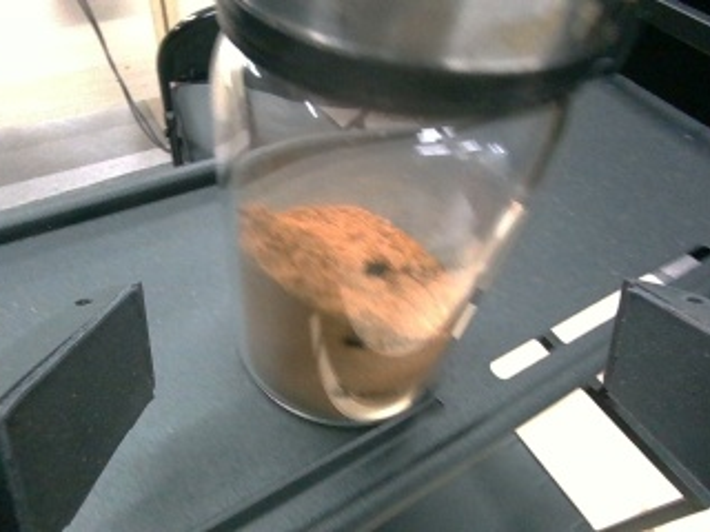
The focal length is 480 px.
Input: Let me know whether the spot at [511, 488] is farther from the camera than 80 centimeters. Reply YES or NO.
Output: NO
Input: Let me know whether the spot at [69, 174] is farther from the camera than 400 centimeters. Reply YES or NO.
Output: NO
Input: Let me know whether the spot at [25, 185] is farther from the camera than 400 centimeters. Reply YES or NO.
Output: NO
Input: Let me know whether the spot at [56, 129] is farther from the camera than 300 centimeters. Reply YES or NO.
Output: NO
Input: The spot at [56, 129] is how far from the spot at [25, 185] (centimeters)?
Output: 34.0 centimeters
